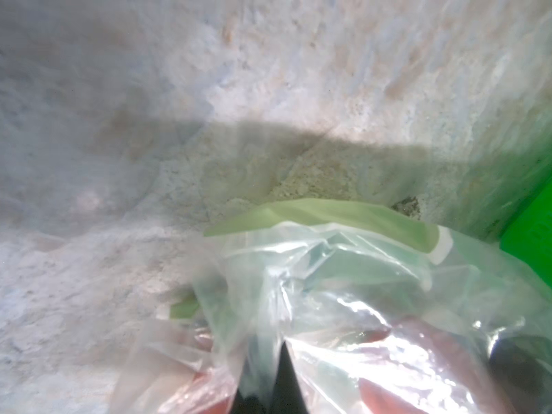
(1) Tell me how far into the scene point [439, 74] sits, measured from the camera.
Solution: about 9.4 cm
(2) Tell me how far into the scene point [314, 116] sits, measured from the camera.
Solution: about 8.3 cm
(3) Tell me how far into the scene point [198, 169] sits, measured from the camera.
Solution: about 7.8 cm
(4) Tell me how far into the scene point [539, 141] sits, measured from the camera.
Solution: about 14.6 cm
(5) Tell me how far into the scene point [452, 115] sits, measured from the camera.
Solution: about 10.8 cm
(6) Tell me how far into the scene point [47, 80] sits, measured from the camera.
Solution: about 5.3 cm
